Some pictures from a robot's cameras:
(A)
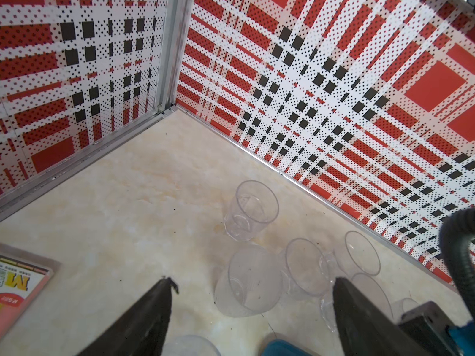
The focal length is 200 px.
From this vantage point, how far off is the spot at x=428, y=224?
~55 cm

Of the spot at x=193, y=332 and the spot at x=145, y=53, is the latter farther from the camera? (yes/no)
yes

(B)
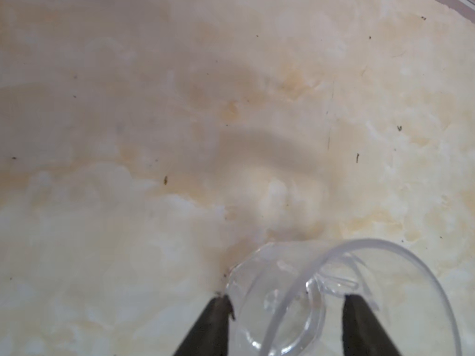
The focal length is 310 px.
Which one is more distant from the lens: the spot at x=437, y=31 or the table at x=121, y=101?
the spot at x=437, y=31

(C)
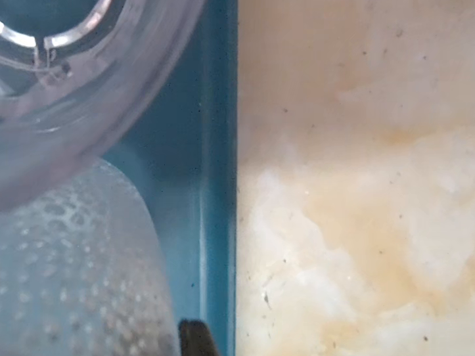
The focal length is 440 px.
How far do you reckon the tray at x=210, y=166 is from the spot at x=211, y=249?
~3 cm

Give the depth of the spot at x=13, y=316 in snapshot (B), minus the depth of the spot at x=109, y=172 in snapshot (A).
-21 cm

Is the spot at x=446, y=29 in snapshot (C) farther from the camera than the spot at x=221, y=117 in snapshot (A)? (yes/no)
no

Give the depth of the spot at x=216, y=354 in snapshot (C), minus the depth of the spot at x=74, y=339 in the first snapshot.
-15 cm

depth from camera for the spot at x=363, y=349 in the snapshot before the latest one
~7 cm

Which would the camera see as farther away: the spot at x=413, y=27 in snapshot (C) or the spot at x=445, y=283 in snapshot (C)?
the spot at x=445, y=283 in snapshot (C)

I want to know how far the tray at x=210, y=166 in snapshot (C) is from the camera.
~15 cm

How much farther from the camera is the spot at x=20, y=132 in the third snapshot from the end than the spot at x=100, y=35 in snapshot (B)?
13 cm

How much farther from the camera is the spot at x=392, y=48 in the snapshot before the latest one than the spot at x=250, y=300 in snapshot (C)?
6 cm

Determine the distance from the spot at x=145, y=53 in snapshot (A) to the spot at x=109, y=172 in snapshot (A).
~25 cm

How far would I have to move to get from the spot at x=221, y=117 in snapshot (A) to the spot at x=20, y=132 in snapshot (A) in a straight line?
~40 cm

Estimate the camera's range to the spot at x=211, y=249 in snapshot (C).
~16 cm

